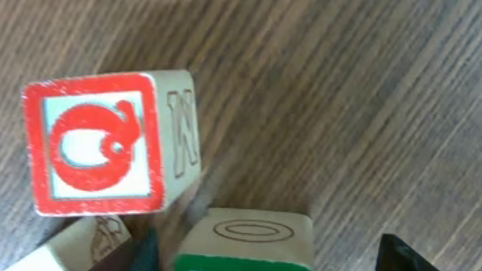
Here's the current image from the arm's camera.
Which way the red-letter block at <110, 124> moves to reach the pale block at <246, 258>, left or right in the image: right.
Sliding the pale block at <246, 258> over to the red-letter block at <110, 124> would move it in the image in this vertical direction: up.
